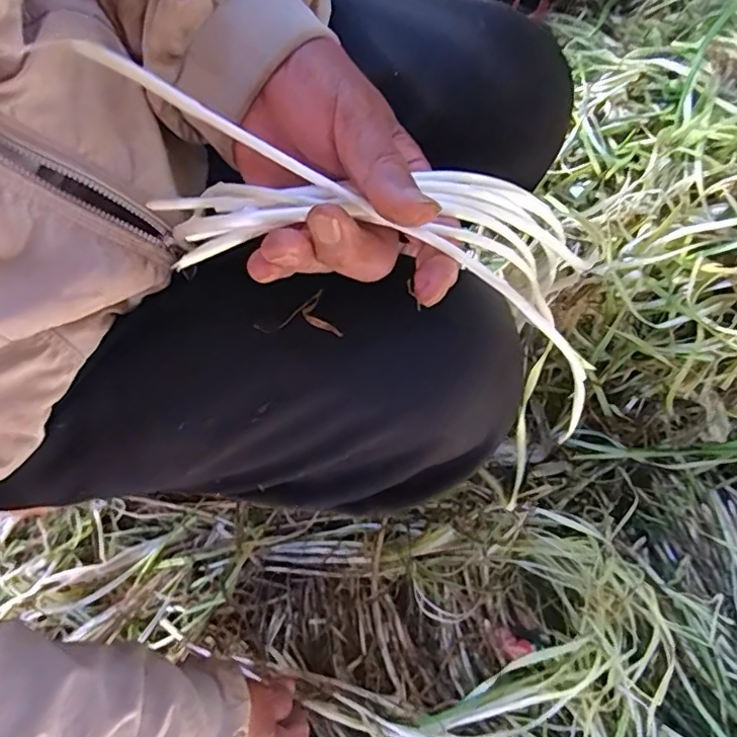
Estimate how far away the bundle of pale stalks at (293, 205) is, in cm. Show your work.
Edges: (71, 41), (585, 407)
Real size ≈ 31.1 cm
Size in pixels = √((585 - 71)² + (407 - 41)²) = 631 px
Focal length ≈ 570 px
Depth = focal length × real size / size in pixels = 570 × 31.1 / 631 = 28.1 cm
